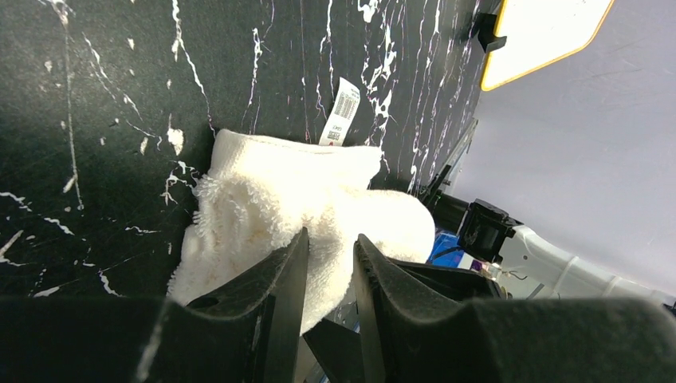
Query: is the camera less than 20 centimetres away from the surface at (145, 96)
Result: yes
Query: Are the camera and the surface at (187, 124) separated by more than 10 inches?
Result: no
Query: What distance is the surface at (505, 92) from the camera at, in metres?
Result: roughly 0.712 metres
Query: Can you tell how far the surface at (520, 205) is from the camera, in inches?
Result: roughly 33.2 inches
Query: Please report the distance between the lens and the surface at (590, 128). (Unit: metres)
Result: roughly 0.670 metres
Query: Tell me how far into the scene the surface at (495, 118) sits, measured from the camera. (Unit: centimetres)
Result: roughly 75.4 centimetres
